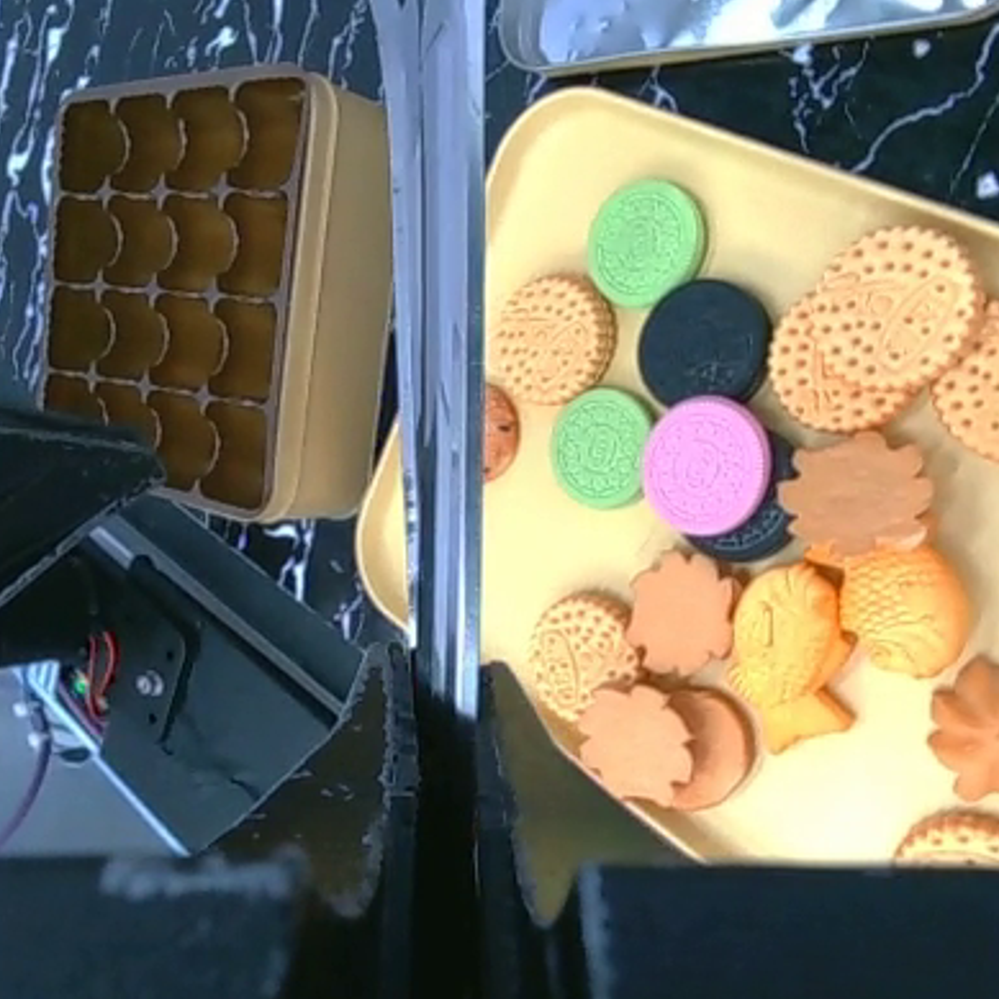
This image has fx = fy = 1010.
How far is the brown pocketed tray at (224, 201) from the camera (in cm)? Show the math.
Physical span ~ 18.1 cm
Opposite edges: (206, 509), (231, 71)
Span in the image = sqrt((231 - 206)**2 + (509 - 71)**2) = 439 px
Distance from the camera = focal length * physical span / span in the image = 1010 * 18.1 / 439 = 41.6 cm
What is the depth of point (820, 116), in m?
0.321
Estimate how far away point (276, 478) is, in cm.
40.3
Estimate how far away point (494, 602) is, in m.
0.407
